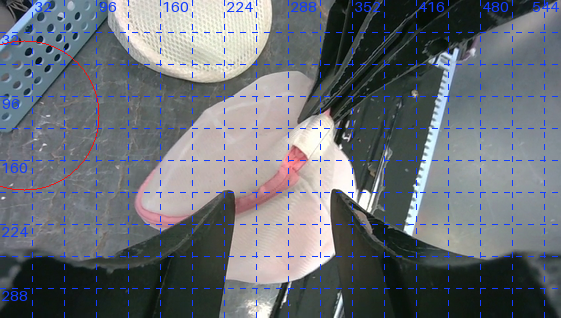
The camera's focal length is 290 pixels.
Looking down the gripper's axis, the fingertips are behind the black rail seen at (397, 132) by 188 millimetres.
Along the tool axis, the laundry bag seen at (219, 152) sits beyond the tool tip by 37 millimetres.
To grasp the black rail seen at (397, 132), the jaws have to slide right.
